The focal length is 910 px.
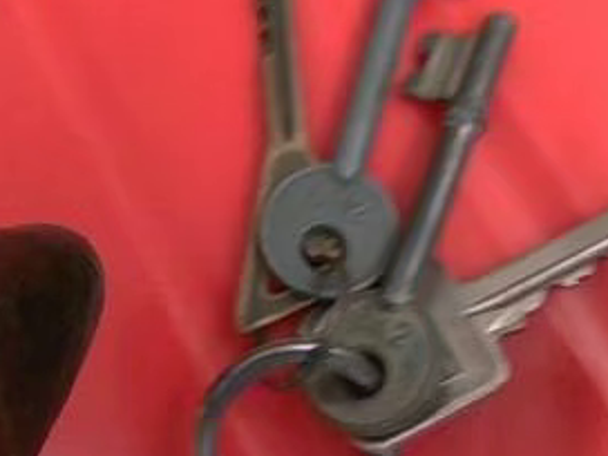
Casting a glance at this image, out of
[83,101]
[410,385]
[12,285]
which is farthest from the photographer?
[83,101]

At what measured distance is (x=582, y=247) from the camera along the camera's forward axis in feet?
0.381

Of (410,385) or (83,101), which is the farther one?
(83,101)

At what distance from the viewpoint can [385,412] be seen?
10.9 cm

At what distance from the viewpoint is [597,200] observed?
0.120m

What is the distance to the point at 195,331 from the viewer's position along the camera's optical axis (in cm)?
12.1

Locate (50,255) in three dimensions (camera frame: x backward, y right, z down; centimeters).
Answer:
(-9.2, -2.6, 0.3)

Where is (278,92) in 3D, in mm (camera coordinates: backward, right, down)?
(-126, -4, -19)

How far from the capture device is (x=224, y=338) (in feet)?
0.397

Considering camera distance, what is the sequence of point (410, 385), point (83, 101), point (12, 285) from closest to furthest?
1. point (12, 285)
2. point (410, 385)
3. point (83, 101)

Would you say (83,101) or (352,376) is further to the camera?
(83,101)

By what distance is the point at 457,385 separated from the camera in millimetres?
111

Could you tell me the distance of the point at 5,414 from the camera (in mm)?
78

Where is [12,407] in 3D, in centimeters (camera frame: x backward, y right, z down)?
(-8.0, -2.6, 1.6)

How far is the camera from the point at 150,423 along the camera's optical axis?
4.68 inches

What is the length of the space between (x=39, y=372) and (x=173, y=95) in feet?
0.182

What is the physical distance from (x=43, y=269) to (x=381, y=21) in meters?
0.062

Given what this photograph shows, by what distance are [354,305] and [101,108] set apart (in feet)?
0.159

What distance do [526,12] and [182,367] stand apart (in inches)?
2.73

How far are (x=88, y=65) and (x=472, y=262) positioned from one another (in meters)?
0.063

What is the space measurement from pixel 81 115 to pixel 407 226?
0.165 feet

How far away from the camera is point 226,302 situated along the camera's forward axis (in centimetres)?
12.2
